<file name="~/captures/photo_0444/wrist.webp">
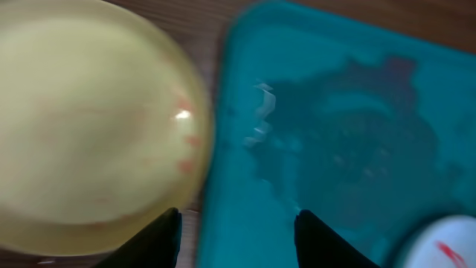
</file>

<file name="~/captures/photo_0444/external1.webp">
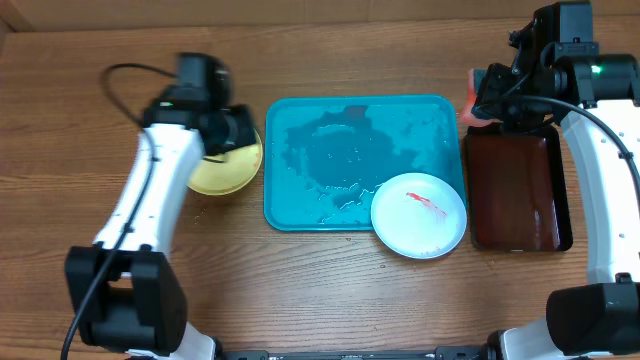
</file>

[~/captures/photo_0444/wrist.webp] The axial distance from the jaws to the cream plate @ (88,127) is 10 centimetres.
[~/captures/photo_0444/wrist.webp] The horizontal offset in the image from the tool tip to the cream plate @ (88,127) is 12 centimetres left.
